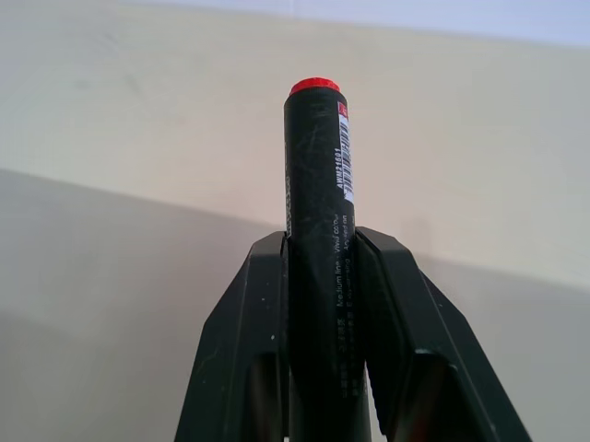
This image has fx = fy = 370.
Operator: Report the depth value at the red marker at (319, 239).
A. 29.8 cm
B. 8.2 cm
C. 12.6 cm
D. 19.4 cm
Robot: B
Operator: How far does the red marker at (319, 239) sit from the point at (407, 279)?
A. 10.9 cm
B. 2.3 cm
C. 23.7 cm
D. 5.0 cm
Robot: B
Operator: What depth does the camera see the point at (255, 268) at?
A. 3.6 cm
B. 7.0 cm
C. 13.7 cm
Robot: B
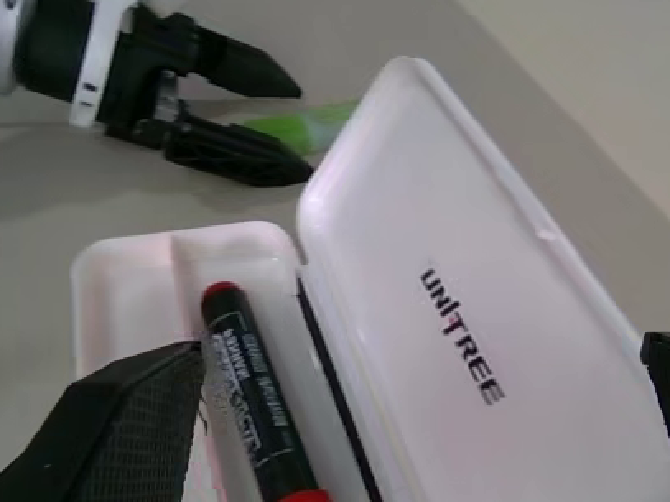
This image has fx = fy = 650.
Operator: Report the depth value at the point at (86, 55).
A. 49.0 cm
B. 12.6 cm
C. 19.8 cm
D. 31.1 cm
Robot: D
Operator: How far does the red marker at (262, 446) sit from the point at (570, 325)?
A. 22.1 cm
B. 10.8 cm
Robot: B
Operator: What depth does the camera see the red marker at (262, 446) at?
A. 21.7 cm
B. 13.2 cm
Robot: A
